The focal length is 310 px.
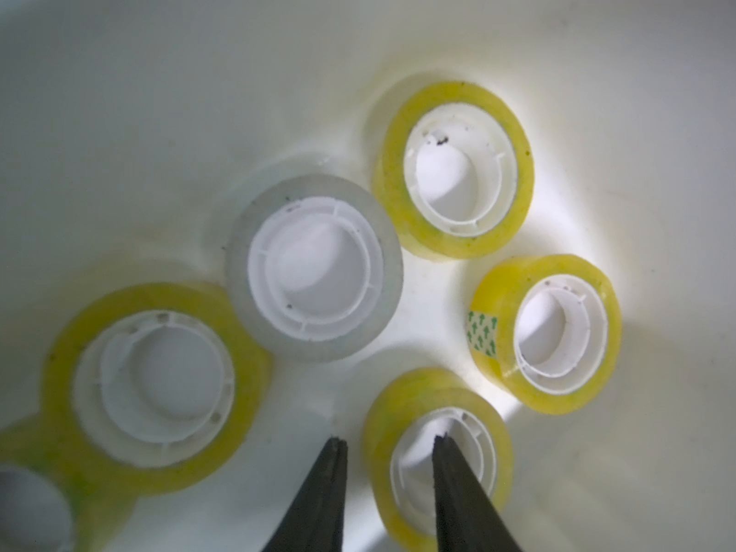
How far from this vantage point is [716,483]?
0.08 m

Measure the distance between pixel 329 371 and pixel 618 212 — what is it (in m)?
0.12

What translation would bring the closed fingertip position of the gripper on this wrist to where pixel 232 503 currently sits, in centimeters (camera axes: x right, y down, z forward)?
(-4.8, 1.6, 0.4)

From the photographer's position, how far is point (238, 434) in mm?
82

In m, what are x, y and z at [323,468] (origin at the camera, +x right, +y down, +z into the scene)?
(-0.011, 0.046, 0.079)

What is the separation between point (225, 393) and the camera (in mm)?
84

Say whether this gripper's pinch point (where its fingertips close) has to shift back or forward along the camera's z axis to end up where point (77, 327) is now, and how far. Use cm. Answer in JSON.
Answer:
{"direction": "back", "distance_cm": 1.7}

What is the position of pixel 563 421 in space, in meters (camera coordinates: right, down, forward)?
(0.075, 0.052, 0.113)

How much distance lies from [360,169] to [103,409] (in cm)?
9.2

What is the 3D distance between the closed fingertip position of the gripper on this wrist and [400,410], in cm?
1.3

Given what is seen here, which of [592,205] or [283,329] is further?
[592,205]

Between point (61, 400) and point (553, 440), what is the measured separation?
0.15 m

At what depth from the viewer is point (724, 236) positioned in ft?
0.26

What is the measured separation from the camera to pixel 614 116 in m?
0.09

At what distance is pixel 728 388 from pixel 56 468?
0.623 feet

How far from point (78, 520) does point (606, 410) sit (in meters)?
0.16

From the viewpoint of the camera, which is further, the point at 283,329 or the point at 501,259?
the point at 501,259

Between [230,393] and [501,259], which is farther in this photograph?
[501,259]

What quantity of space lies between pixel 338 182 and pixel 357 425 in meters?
0.07

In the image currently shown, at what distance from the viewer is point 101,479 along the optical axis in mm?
79

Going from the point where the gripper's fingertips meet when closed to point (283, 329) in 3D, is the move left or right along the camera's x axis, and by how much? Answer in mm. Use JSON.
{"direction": "left", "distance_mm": 29}

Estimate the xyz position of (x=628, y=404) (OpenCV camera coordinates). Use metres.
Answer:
(0.099, 0.046, 0.111)

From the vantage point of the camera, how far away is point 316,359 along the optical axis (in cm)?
8.4

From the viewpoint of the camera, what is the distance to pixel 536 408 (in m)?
0.10

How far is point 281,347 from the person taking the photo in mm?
83
